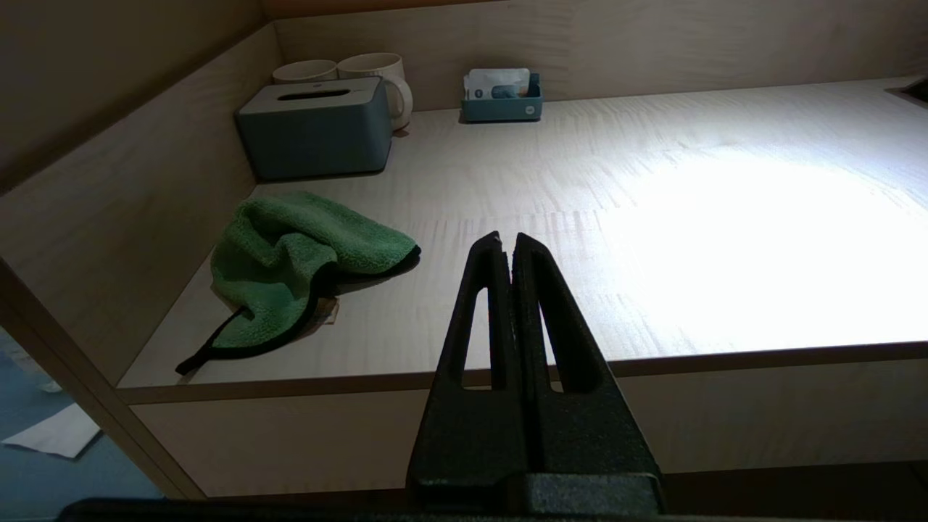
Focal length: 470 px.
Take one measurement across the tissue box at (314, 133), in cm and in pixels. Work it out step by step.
Physical size ≈ 12.1 cm
Opposite edges: (310, 82), (318, 176)
Size in the image = √((318 − 310)² + (176 − 82)²) = 94 px
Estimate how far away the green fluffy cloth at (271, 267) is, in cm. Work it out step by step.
Physical size ≈ 11.3 cm
Opposite edges: (237, 210), (305, 322)
Size in the image = √((305 − 237)² + (322 − 210)²) = 131 px
Distance from the camera = focal length × physical size ÷ size in the image = 470 × 11.3 ÷ 131 = 40.5 cm
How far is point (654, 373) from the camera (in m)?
0.342
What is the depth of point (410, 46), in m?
0.685
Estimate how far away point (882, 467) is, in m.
0.444
